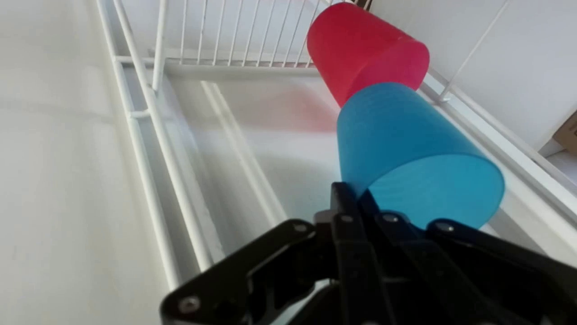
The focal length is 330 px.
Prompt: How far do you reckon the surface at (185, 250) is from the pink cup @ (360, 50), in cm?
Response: 17.3

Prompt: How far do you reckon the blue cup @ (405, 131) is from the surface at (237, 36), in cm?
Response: 25.3

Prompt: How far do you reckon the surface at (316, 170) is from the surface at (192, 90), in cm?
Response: 11.7

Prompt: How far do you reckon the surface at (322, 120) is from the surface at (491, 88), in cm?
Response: 80.0

